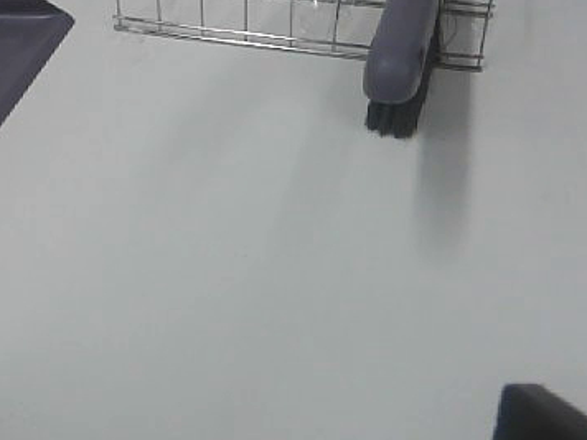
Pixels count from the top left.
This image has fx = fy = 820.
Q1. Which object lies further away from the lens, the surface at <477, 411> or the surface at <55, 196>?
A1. surface at <55, 196>

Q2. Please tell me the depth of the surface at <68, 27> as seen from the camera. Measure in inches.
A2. 27.5

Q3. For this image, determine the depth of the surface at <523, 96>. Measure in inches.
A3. 24.7

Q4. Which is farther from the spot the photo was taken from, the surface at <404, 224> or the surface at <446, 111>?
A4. surface at <446, 111>

